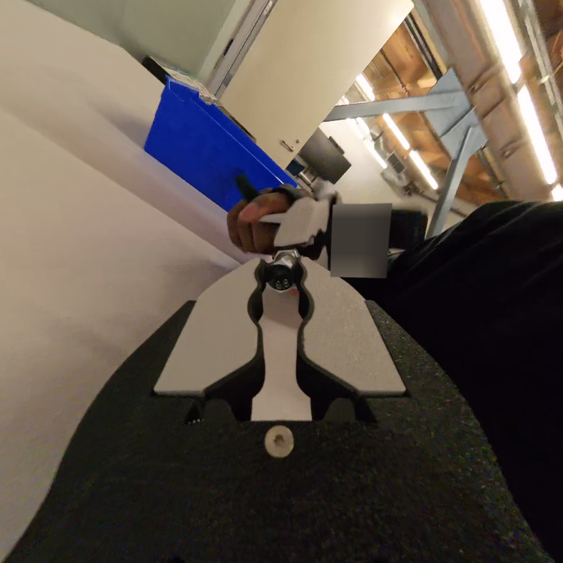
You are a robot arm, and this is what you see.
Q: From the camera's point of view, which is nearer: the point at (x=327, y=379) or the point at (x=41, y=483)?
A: That's the point at (x=327, y=379).
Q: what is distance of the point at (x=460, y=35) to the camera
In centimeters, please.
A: Close to 253.8 cm.
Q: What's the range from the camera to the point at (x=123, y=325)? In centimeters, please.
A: Roughly 15.2 cm from the viewpoint.
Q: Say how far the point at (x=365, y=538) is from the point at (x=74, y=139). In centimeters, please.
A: About 37.2 cm, straight-line.
